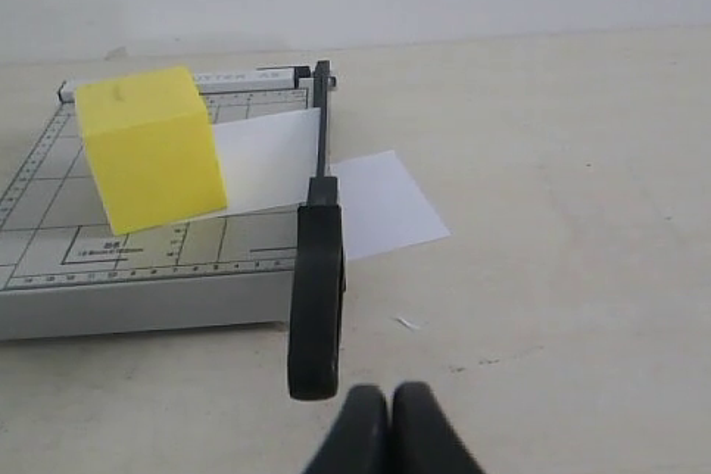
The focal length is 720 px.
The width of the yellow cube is 6.0 cm.
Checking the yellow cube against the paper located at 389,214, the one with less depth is the yellow cube.
